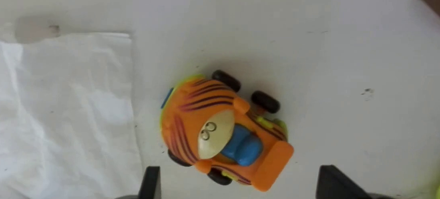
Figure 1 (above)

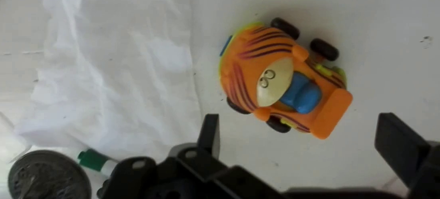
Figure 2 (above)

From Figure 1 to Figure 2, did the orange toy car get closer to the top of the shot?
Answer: yes
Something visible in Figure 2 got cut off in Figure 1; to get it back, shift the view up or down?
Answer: down
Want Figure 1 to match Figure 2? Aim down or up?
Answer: down
